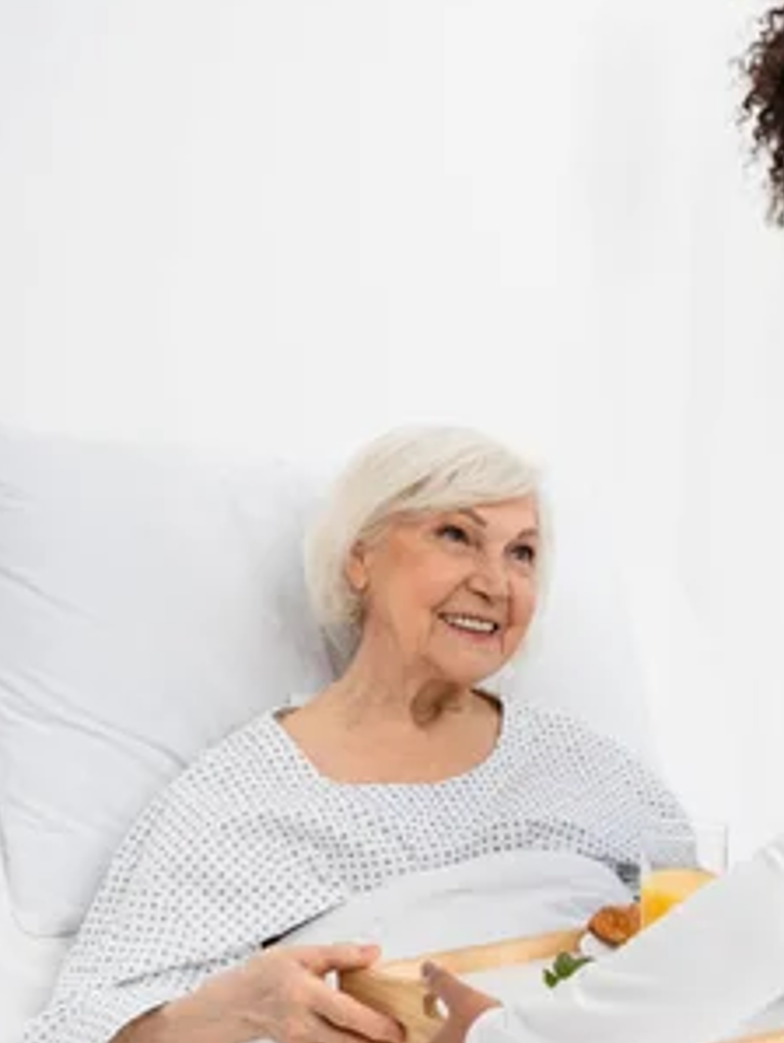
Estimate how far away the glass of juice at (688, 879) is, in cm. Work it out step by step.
Endpoints: (637, 904), (729, 840)
True span ≈ 9.9 cm
Span in pixels = √((729 − 637)² + (904 − 840)²) = 112 px
Focal length ≈ 2290 px
Distance from the camera = focal length × true span / span in pixels = 2290 × 9.9 / 112 = 202.4 cm
